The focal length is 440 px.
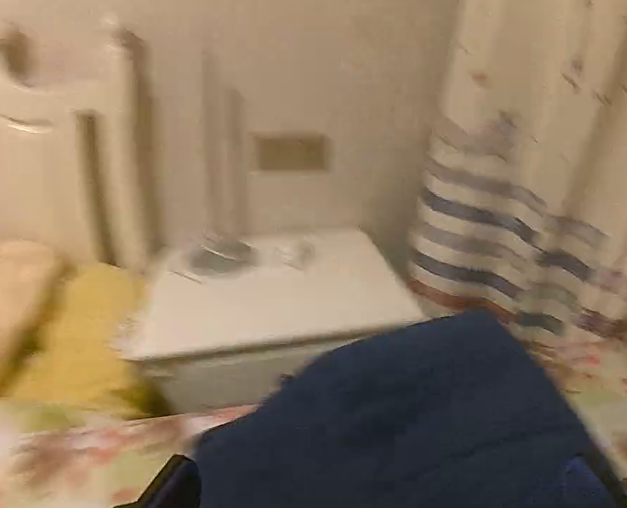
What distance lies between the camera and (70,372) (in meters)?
0.652

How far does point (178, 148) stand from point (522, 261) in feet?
2.471

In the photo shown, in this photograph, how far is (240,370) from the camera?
2.379ft

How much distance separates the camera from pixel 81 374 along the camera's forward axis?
2.122 feet

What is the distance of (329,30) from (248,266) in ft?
1.811

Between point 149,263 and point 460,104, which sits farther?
point 149,263

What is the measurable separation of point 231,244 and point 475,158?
0.563 meters

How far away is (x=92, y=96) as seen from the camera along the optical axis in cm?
80.4

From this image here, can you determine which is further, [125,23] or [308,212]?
[308,212]

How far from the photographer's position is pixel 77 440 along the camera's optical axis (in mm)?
329

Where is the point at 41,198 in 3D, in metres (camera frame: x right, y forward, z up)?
(-0.634, 0.879, 0.156)

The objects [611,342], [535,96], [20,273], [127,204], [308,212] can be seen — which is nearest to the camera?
[611,342]

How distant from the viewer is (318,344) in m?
0.730

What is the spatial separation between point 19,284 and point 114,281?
0.709ft

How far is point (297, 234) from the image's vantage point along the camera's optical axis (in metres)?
1.072

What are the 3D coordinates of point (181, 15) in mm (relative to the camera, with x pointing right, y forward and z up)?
(-298, 823, 524)

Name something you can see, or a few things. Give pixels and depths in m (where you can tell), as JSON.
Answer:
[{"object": "patterned curtain", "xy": [582, 116], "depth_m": 0.537}, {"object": "jacket", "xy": [406, 506]}, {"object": "white nightstand", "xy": [270, 308], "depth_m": 0.781}]

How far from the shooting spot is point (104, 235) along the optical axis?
0.966 metres
